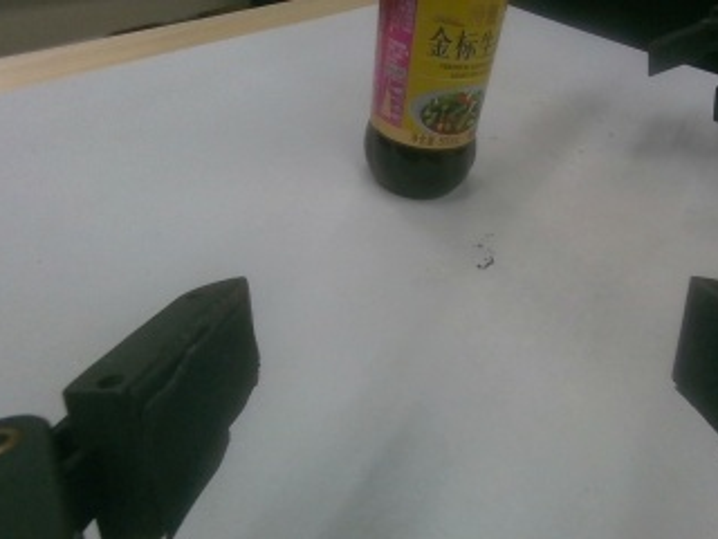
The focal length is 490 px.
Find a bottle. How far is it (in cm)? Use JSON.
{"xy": [438, 34], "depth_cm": 21.7}
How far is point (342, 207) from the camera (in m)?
0.270
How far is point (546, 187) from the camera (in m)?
0.314
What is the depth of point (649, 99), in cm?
44.8
